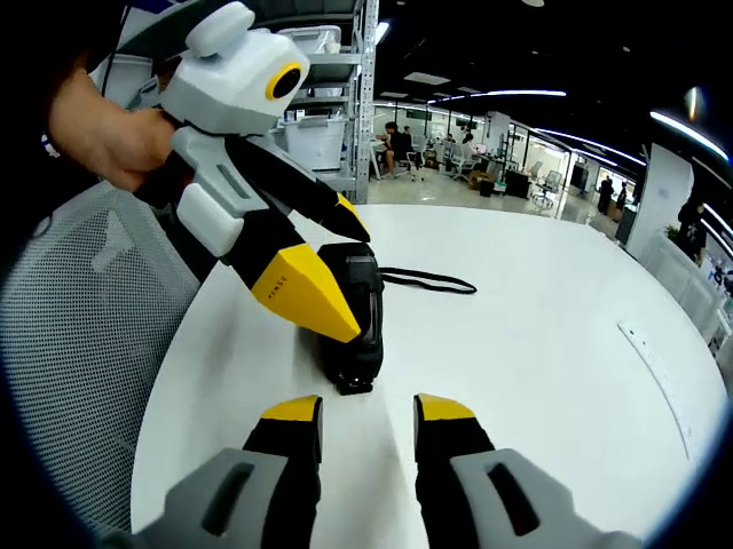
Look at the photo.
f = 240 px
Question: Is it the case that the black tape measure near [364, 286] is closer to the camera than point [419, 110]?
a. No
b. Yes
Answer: b.

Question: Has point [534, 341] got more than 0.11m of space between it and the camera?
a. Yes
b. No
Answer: a.

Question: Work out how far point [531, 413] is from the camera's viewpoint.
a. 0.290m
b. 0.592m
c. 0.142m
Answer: c.

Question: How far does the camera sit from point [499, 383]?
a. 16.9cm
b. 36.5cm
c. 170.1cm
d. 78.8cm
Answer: a.

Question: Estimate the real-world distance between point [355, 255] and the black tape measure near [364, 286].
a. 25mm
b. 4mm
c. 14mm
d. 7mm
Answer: a.

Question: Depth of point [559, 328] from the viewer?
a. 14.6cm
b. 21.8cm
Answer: b.

